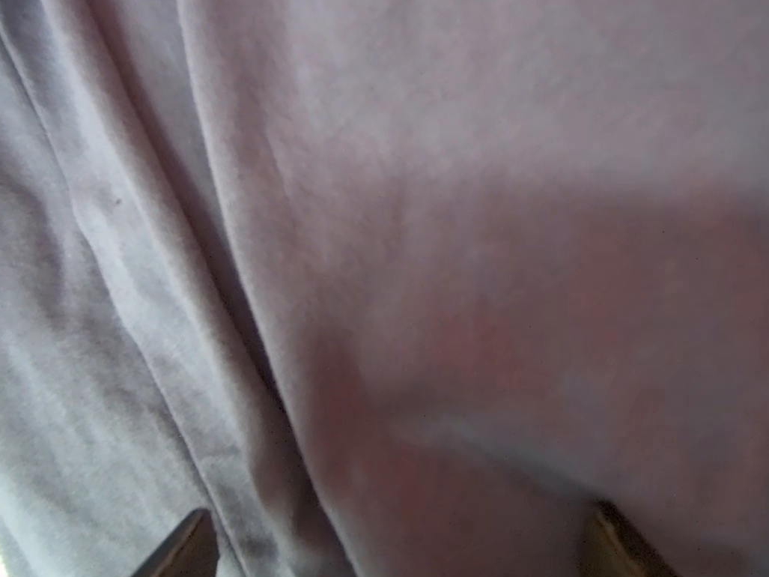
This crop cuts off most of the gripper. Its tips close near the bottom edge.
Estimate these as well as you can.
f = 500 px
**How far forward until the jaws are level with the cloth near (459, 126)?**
2.7 cm

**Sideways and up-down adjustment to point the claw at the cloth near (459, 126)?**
1.1 cm to the right / 6.7 cm up

